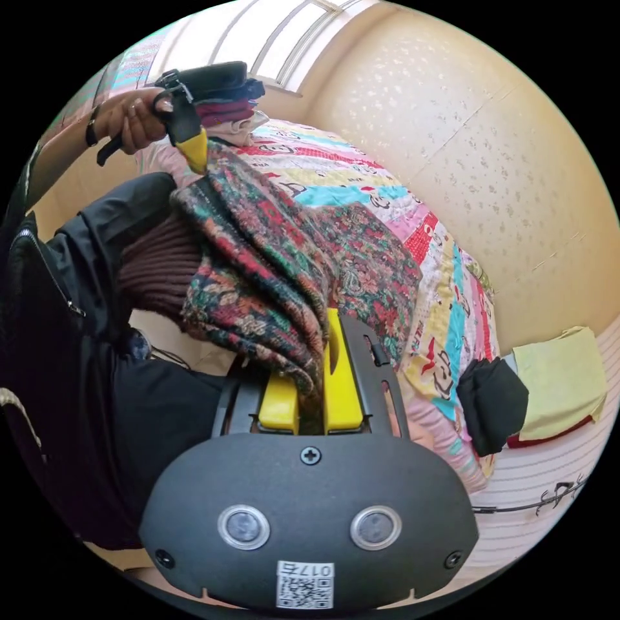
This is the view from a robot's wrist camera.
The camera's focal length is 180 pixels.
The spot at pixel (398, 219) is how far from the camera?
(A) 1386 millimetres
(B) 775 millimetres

(B) 775 millimetres

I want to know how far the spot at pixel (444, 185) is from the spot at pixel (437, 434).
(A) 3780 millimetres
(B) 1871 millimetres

(B) 1871 millimetres

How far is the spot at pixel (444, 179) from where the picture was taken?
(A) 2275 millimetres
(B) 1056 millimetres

(B) 1056 millimetres

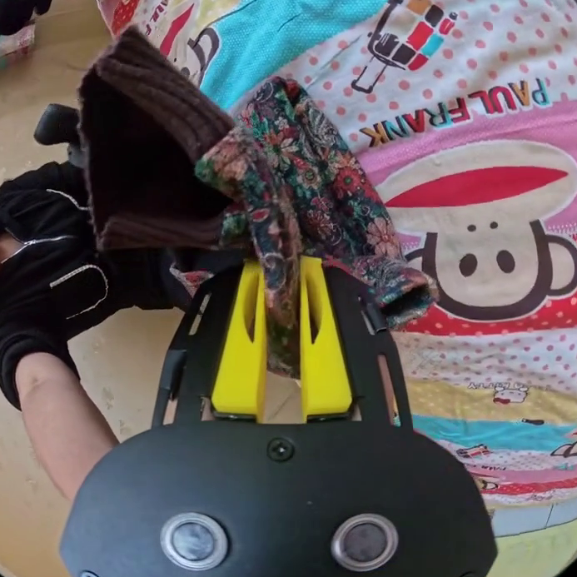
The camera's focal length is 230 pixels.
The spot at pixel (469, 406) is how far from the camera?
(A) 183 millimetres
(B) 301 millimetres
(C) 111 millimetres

(B) 301 millimetres

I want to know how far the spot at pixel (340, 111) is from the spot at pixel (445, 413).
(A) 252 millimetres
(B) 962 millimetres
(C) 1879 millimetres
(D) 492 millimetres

(D) 492 millimetres

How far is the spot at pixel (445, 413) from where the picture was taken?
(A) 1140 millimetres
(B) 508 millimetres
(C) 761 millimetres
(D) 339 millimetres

(D) 339 millimetres

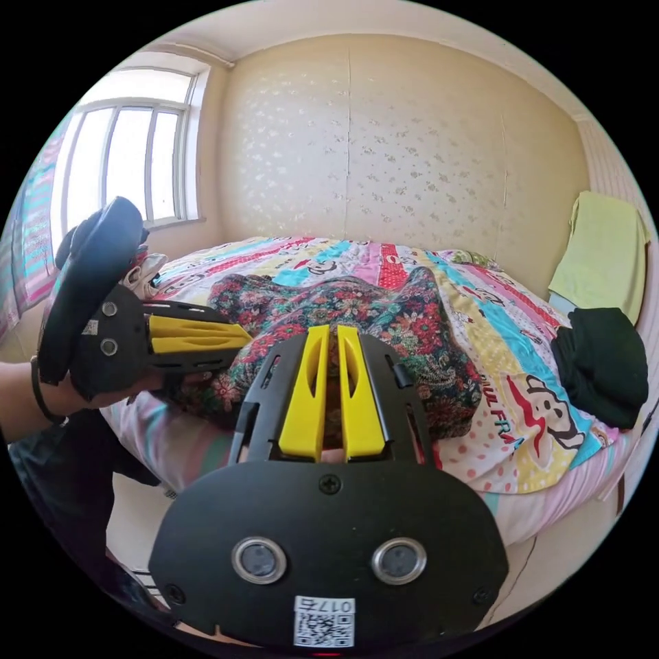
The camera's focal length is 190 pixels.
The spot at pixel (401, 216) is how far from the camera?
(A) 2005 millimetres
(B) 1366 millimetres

(B) 1366 millimetres

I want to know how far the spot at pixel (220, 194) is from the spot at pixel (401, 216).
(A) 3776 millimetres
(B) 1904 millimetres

(B) 1904 millimetres

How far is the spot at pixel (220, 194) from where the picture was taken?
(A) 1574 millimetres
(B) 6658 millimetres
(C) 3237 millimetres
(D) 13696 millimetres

(A) 1574 millimetres

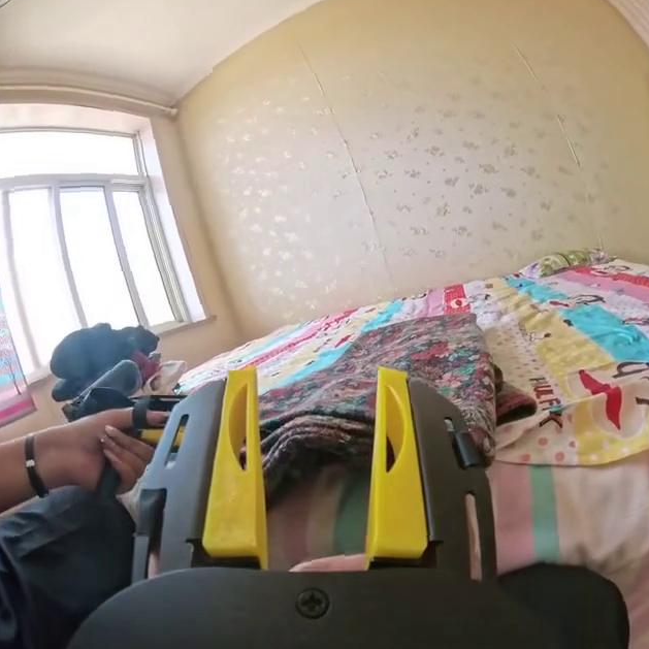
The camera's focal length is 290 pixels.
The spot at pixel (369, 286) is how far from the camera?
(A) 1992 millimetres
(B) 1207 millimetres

(A) 1992 millimetres

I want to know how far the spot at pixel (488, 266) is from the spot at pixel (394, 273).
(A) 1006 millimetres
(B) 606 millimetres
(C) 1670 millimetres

(B) 606 millimetres

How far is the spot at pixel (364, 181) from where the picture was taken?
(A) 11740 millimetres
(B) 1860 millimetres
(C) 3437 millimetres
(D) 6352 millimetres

(B) 1860 millimetres

